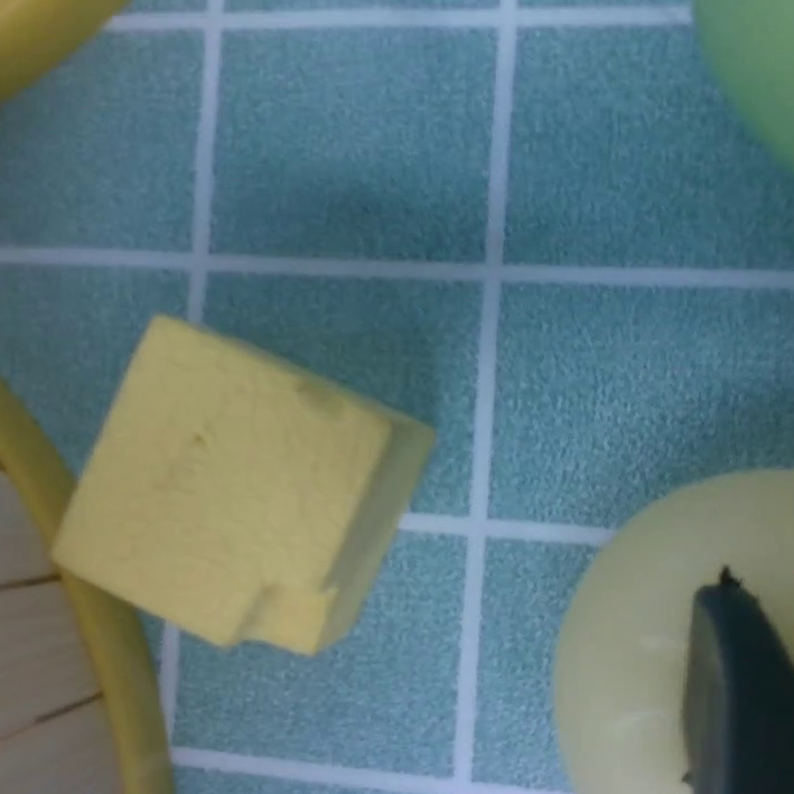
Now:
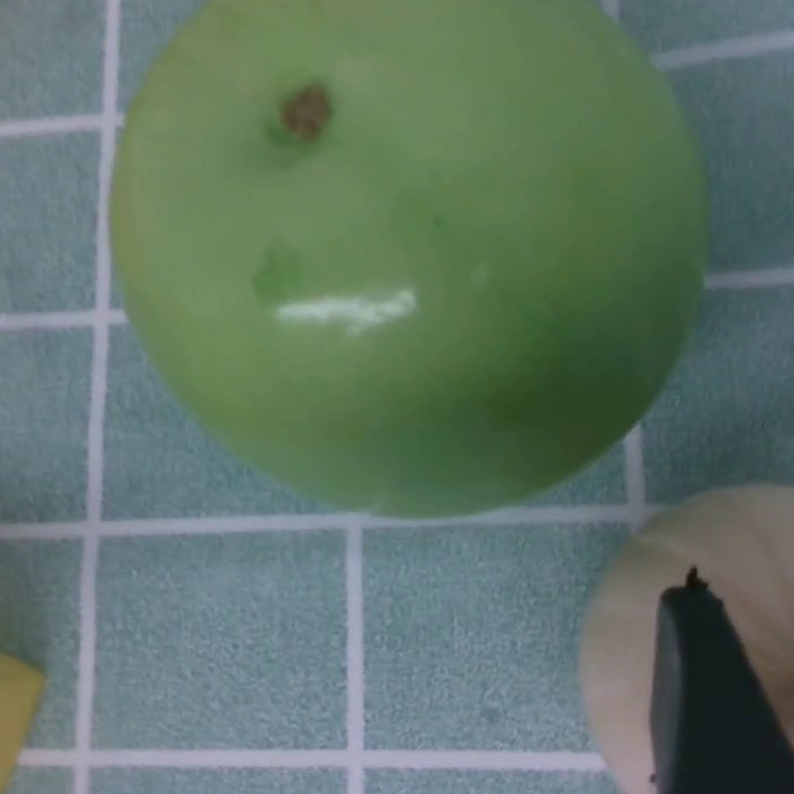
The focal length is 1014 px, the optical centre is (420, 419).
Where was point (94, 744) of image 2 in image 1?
[492, 513]
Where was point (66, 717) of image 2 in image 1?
[458, 481]
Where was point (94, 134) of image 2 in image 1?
out of view
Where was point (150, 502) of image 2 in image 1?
[565, 244]
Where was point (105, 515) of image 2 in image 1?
[508, 258]
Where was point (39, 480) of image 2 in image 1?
[428, 212]
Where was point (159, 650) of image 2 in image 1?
[570, 415]
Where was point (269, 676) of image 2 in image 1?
[704, 454]
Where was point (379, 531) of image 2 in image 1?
out of view
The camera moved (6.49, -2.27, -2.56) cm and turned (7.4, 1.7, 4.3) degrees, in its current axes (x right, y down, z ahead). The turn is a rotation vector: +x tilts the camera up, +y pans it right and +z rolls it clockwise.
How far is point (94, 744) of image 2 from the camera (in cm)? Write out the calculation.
Match in image 1: (492, 513)
Lens distortion: small
With the camera's turn undone = (492, 513) rotated by (-7.4, -1.7, -4.3) degrees = (475, 642)
Parallax in x = 475 − 94 = 381 px
Pixels from centre = 475 − 420 = 55 px
Depth = (focal length × move right − pixels from centre × move ahead) ÷ parallax = (1014 × 6.49 − 55 × (-2.56)) ÷ 381 = (6580.86 − (-140.8)) ÷ 381 = 6721.66 ÷ 381 = 17.6 cm
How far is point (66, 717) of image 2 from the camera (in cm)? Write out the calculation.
Match in image 1: (458, 481)
Lens distortion: small
With the camera's turn undone = (458, 481) rotated by (-7.4, -1.7, -4.3) degrees = (438, 612)
Parallax in x = 438 − 66 = 372 px
Pixels from centre = 438 − 420 = 18 px
Depth = (focal length × move right − pixels from centre × move ahead) ÷ parallax = (1014 × 6.49 − 18 × (-2.56)) ÷ 372 = (6580.86 − (-46.08)) ÷ 372 = 6626.94 ÷ 372 = 17.8 cm
